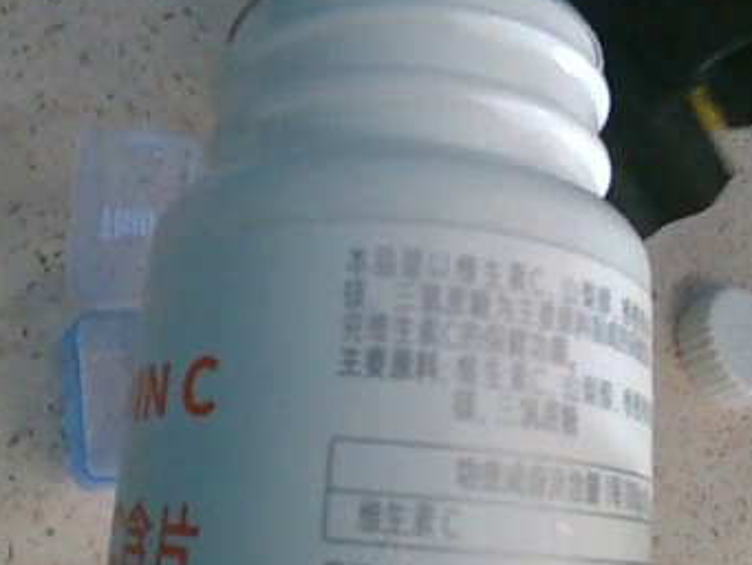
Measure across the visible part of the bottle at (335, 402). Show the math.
Real span ≈ 4.1 cm
Opposite edges: (131, 402), (649, 402)
Span in pixels = 649 - 131 = 518 px
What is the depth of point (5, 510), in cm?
19.2
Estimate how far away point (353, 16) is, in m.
0.065
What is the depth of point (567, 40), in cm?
7.2
